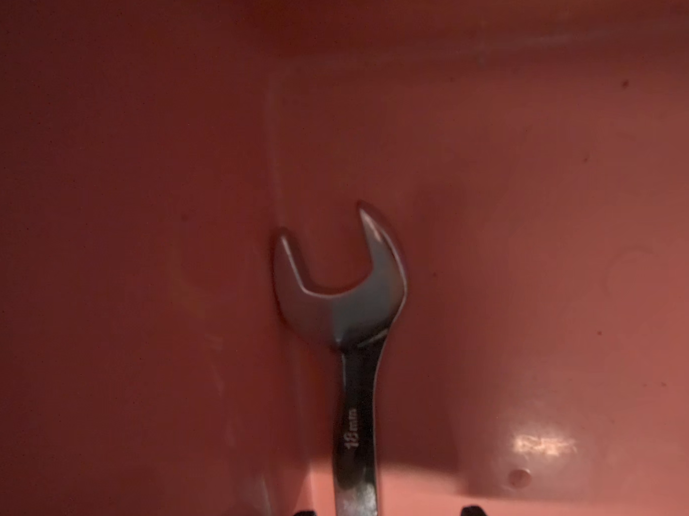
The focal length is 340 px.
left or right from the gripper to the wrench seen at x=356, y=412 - Left.
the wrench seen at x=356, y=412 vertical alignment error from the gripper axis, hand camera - Up 0.014 meters.
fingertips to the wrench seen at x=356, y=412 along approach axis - 0.016 meters.
